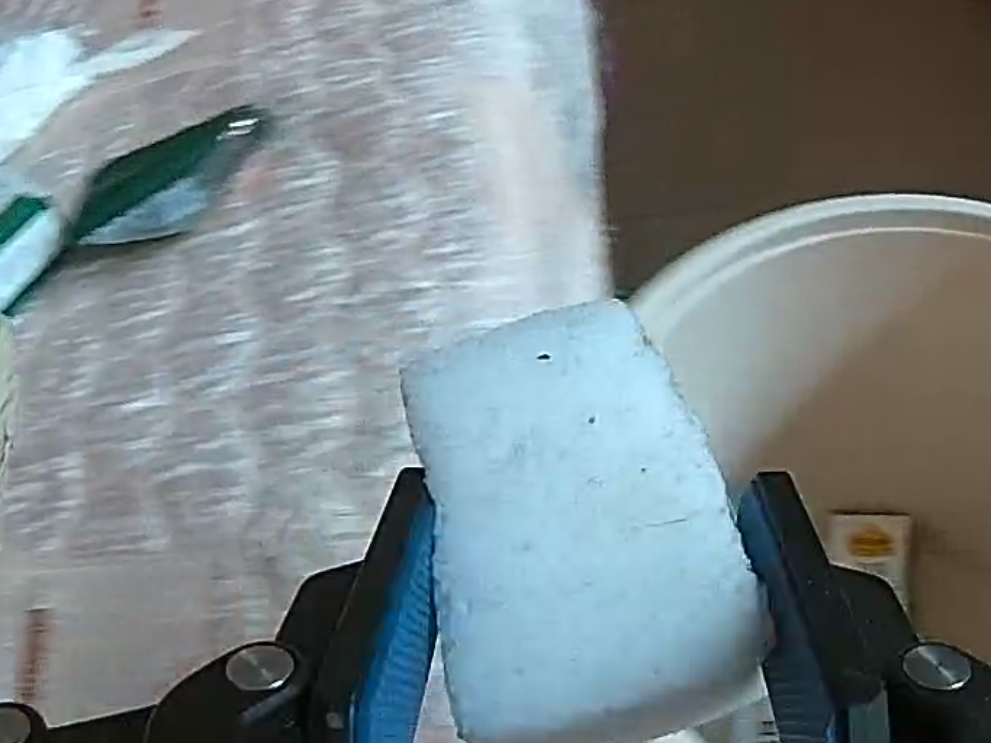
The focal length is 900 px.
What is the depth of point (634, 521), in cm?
10.1
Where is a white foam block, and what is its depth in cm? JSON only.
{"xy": [598, 600], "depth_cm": 9.5}
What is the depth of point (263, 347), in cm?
24.0
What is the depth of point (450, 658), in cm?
9.4
